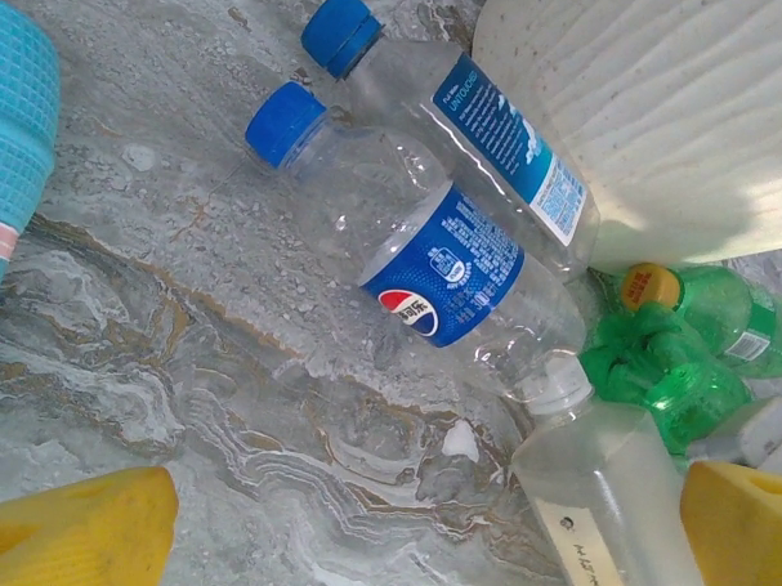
Prompt: Do you agree or disagree: the gripper isn't to the right of the blue cap at (281, 121) in the wrist camera image.
Response: disagree

Prompt: In top-left-origin pixel coordinates, would checking whether the y of the blue-capped bottle at (393, 228) exceeds the y of the blue cap at (281, 121) return true?
Response: yes

Prompt: In a Cartesian frame with y pointing up over the image, would subtracting the y of the blue cap at (281, 121) from the y of the blue-capped bottle at (393, 228) give a positive or negative number?
Response: negative

